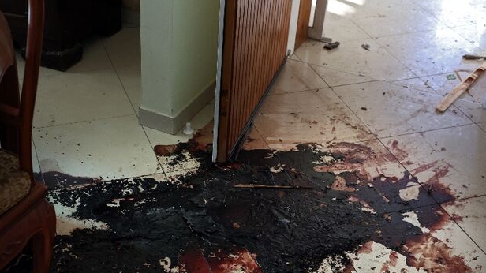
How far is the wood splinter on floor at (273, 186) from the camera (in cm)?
242.4
